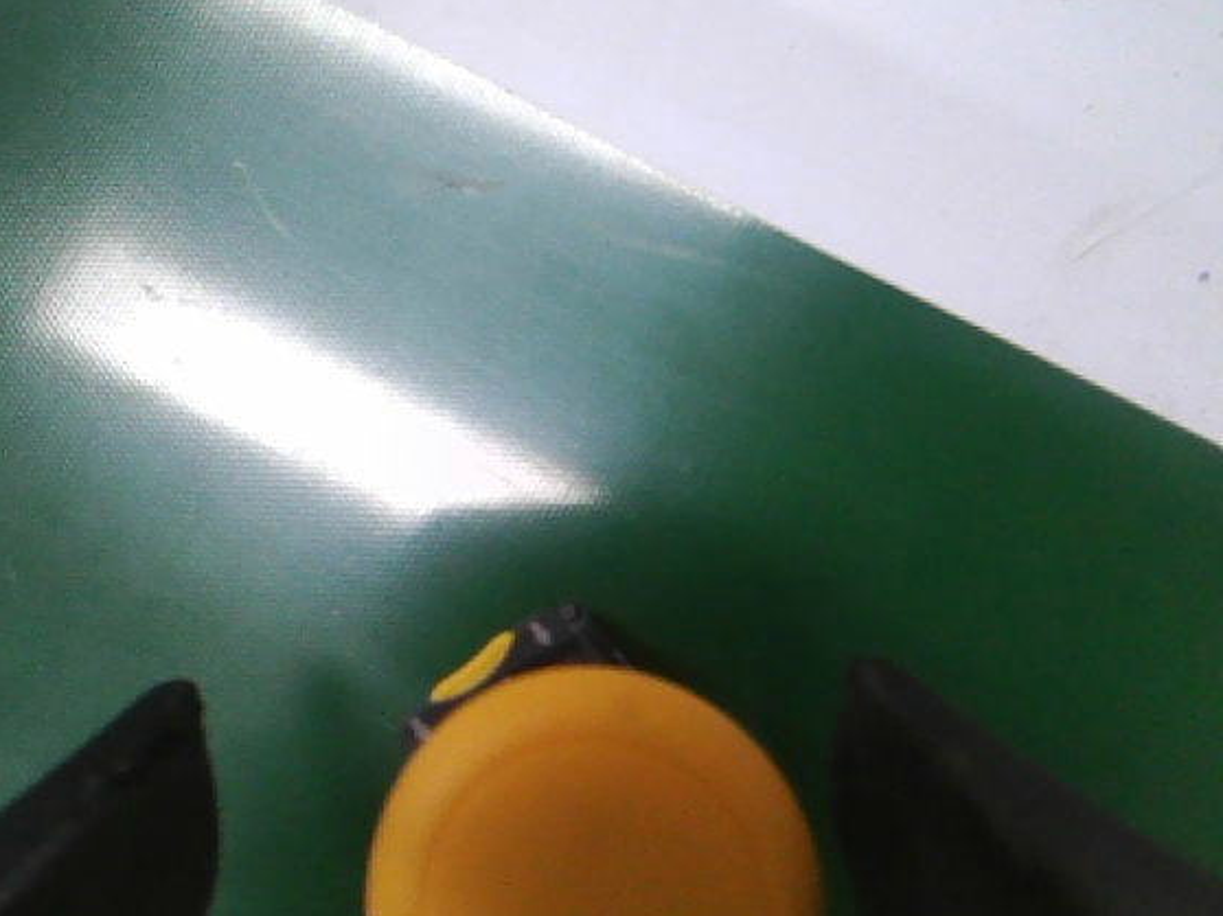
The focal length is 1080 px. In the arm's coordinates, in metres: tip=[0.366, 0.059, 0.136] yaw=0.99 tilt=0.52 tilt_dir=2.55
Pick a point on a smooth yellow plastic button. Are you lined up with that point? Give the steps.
Smooth yellow plastic button: pixel (592, 846)
Spot straight below the gripper: (542, 755)
Gap right in the image: about 0.004 m
Gap up in the image: about -0.006 m
Image right, in the arm's axes = (cos(yaw), sin(yaw)) = (cos(0.99), sin(0.99)) = (0.549, 0.836)
Image up, in the arm's axes = (-sin(yaw), cos(yaw)) = (-0.836, 0.549)
Move = gap right * image right + gap up * image up = 0.004 * (0.549, 0.836) + (-0.006) * (-0.836, 0.549) = (0.007, 0.000) m
New position = tip + move = (0.366, 0.059) + (0.007, 0.000) = (0.373, 0.059) m
Length of the move = sqrt(0.007^2 + 0.000^2) = 0.007 m
Lined up (within 0.02 m)? 0.007 < 0.02, so yes
